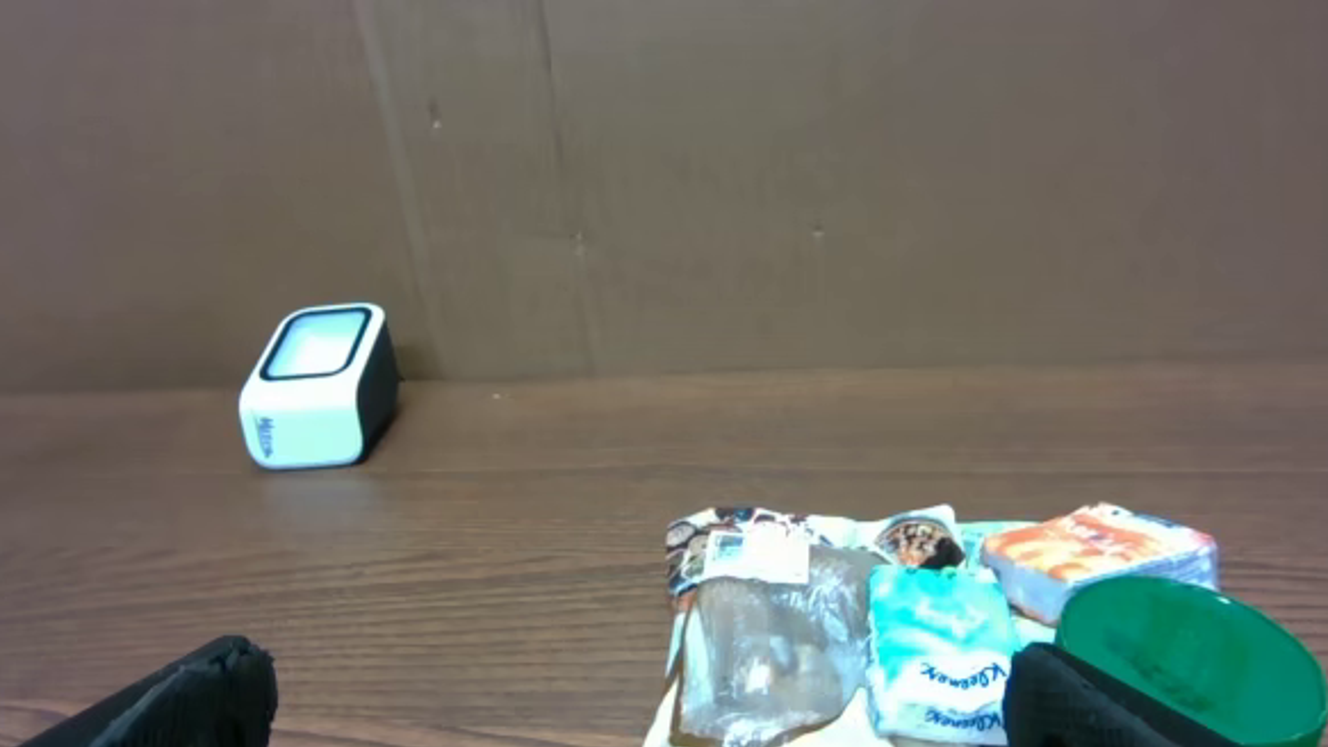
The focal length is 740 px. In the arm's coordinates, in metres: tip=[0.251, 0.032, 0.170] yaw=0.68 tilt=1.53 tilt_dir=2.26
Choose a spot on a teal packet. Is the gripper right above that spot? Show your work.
Teal packet: pixel (941, 625)
Spot straight below the gripper: below the image
Gap right in the image ≈ 0.095 m
Gap up in the image ≈ 0.141 m
Image right, in the arm's axes = (cos(yaw), sin(yaw)) = (cos(0.68), sin(0.68)) = (0.778, 0.629)
Image up, in the arm's axes = (-sin(yaw), cos(yaw)) = (-0.629, 0.778)
Move = gap right × image right + gap up × image up = 0.095 × (0.778, 0.629) + 0.141 × (-0.629, 0.778) = (-0.015, 0.169) m
Goal = tip + move = (0.251, 0.032) + (-0.015, 0.169) = (0.236, 0.201) m
Length of the move = √((-0.015)² + 0.169²) = 0.170 m
Lined up (within 0.02 m)? 0.170 ≥ 0.02, so no
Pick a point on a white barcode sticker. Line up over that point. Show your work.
White barcode sticker: pixel (759, 554)
Spot straight below the gripper: below the image
Gap right in the image ≈ 0.034 m
Gap up in the image ≈ 0.213 m
Image right, in the arm's axes = (cos(yaw), sin(yaw)) = (cos(0.68), sin(0.68)) = (0.778, 0.629)
Image up, in the arm's axes = (-sin(yaw), cos(yaw)) = (-0.629, 0.778)
Move = gap right × image right + gap up × image up = 0.034 × (0.778, 0.629) + 0.213 × (-0.629, 0.778) = (-0.108, 0.187) m
Goal = tip + move = (0.251, 0.032) + (-0.108, 0.187) = (0.143, 0.219) m
Length of the move = √((-0.108)² + 0.187²) = 0.216 m
Lined up to begin with (within 0.02 m)? 0.216 ≥ 0.02, so no
